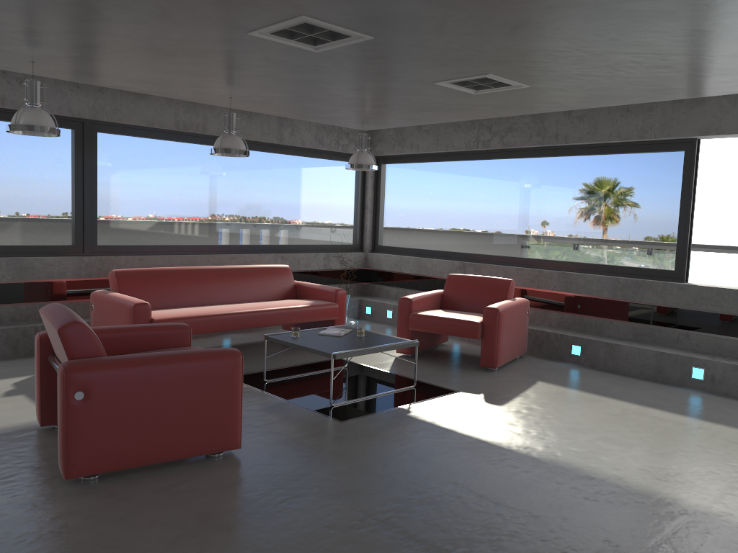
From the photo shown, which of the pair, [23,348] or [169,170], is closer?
[23,348]

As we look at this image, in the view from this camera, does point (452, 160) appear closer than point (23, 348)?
No

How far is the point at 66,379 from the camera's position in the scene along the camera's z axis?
11.2 ft

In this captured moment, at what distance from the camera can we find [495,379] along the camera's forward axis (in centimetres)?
622

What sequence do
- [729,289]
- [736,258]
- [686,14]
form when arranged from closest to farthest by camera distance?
[686,14] < [729,289] < [736,258]

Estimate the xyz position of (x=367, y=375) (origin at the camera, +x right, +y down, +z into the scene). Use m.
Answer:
(-0.02, 0.96, 6.17)

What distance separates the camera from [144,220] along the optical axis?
7.59 metres

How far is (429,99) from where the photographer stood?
596 centimetres

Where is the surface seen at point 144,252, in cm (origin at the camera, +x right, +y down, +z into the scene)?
(-265, -29, 755)

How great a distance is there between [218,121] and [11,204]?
2566 mm

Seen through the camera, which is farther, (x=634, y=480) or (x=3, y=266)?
(x=3, y=266)

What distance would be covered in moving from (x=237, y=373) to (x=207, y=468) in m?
0.58

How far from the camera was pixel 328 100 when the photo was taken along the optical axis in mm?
6243

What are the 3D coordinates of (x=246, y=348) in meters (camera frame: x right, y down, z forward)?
(-1.38, 0.81, 7.18)

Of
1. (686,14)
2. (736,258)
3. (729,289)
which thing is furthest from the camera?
(736,258)

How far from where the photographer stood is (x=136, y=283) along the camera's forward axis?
6582 mm

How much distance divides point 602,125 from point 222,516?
5.91 m

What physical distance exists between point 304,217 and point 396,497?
6.19 metres

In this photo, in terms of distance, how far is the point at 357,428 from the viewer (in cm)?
461

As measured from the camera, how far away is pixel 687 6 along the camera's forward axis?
320 centimetres

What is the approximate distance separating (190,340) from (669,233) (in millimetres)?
5082

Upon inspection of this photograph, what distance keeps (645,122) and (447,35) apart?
150 inches

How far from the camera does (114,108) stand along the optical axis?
23.2 ft
